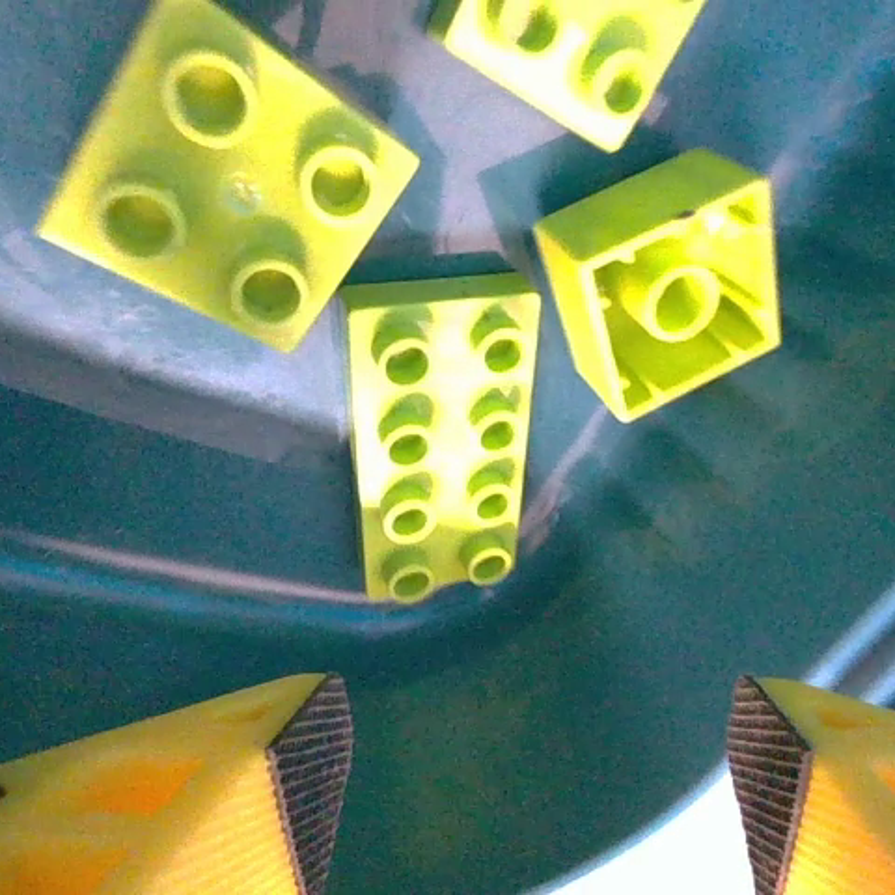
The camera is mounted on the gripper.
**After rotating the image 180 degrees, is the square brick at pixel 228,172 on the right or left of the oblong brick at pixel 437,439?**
right

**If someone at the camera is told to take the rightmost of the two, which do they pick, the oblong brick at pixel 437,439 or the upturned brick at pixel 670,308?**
the upturned brick

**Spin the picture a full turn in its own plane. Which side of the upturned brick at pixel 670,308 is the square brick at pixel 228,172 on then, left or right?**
left

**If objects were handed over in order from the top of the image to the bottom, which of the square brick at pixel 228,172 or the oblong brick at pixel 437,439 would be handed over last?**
the oblong brick

